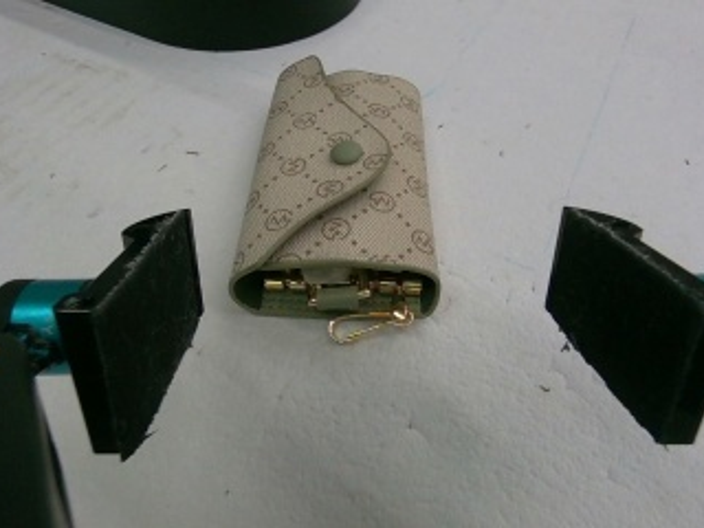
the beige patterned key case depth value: 0.136 meters
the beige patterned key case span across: 0.057 meters
